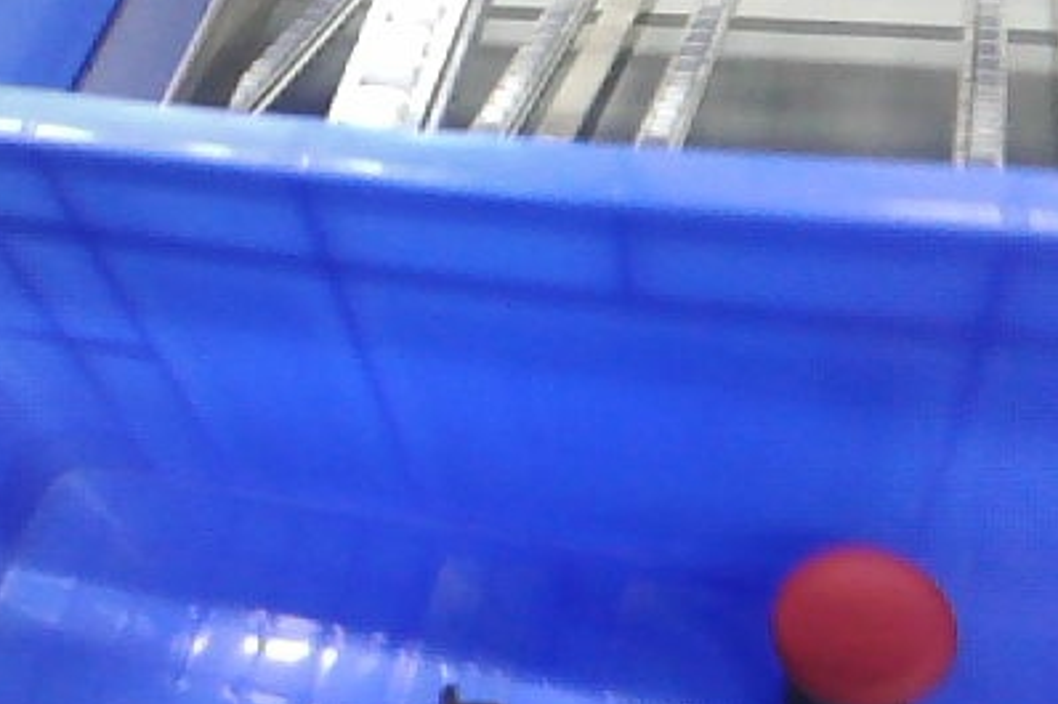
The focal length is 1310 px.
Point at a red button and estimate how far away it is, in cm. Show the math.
Location: (865, 625)
Edge pixels: (798, 567), (926, 694)
Span in pixels = √((926 - 798)² + (694 - 567)²) = 180 px
Real span ≈ 3.8 cm
Depth = focal length · real span / span in pixels = 1310 · 3.8 / 180 = 27.7 cm
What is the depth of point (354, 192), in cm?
27.4
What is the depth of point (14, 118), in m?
0.295
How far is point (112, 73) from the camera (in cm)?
51.5
